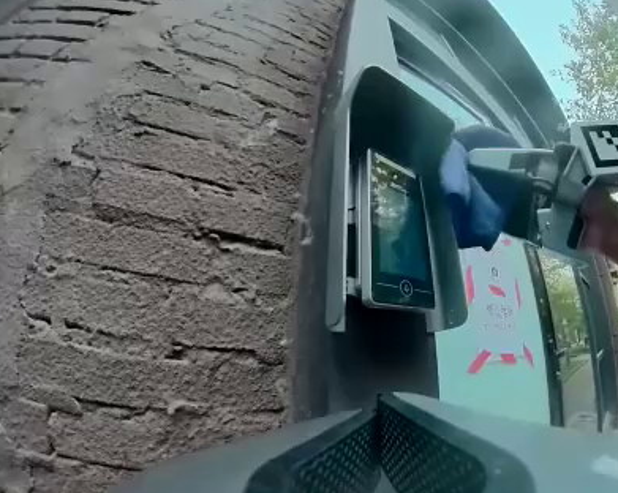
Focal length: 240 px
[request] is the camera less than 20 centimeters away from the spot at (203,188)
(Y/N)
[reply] N.
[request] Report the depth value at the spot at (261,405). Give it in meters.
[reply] 0.233 meters.
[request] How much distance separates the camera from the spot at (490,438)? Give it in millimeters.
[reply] 45 millimeters.
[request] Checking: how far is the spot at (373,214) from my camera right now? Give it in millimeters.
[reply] 198 millimeters.
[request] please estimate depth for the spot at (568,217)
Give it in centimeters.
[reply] 14.7 centimeters.
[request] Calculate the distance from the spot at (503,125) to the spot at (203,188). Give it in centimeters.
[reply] 183.6 centimeters.
